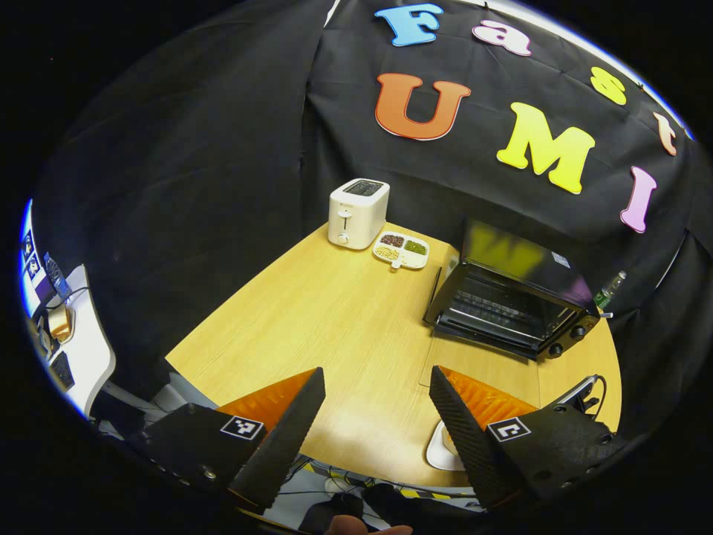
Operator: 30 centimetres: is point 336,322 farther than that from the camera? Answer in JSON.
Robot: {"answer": true}
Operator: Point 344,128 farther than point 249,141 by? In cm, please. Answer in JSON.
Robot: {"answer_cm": 11.4}
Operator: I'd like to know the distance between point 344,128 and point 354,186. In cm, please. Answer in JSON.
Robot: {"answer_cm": 31.7}
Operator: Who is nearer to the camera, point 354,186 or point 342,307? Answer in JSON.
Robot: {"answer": "point 342,307"}
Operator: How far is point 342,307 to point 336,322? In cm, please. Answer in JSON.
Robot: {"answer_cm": 4.4}
